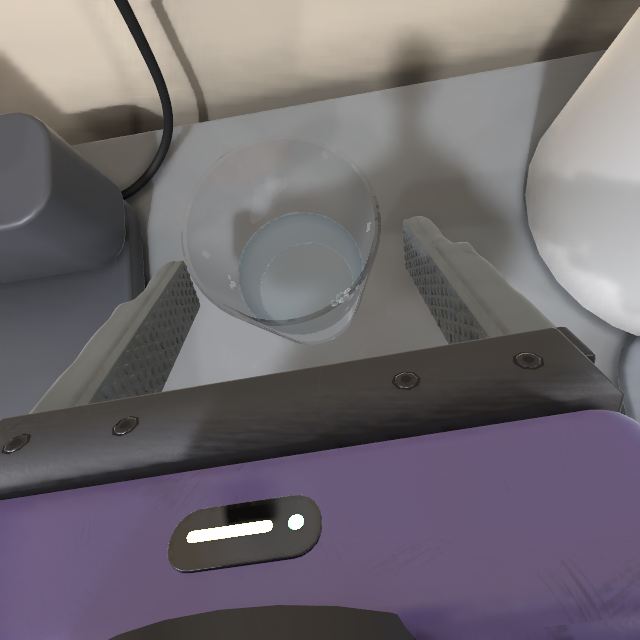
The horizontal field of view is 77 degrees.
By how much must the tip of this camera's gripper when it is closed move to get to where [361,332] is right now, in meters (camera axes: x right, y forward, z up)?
(0.036, 0.062, -0.033)

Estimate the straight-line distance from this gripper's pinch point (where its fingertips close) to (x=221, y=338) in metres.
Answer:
0.09

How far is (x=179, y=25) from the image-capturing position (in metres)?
0.23

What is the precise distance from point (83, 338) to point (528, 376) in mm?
245

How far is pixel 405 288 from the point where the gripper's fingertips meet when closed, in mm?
90

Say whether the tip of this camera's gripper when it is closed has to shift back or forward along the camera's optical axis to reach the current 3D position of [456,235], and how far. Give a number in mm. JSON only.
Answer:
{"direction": "forward", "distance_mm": 67}

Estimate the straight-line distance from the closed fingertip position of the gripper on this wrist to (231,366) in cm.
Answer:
9.5

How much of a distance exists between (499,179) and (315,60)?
0.14 meters

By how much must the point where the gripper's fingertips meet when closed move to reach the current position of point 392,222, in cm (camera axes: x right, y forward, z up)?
(5.6, 7.2, 3.6)

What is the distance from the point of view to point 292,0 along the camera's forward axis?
22.0cm

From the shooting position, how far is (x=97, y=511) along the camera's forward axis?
0.185ft

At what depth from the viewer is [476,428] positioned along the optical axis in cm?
5.9

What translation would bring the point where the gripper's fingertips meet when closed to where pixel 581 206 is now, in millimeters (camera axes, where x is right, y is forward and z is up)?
(134, 6, 28)

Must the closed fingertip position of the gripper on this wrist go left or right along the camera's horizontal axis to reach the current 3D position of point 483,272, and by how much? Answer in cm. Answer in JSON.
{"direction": "right", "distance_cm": 5.9}

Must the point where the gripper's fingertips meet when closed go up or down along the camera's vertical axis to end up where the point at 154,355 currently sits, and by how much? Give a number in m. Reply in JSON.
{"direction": "down", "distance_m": 0.037}

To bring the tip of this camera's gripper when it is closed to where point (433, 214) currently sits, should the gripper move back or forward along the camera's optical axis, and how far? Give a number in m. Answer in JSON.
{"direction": "forward", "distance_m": 0.070}

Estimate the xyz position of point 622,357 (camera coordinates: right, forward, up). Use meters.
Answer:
(0.169, 0.226, -0.021)

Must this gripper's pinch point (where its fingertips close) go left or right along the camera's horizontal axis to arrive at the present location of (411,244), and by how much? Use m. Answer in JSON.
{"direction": "right", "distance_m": 0.047}

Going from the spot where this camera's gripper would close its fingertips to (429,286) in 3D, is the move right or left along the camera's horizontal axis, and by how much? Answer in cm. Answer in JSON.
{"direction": "right", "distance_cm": 5.0}

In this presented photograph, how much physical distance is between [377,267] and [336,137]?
3.69 inches
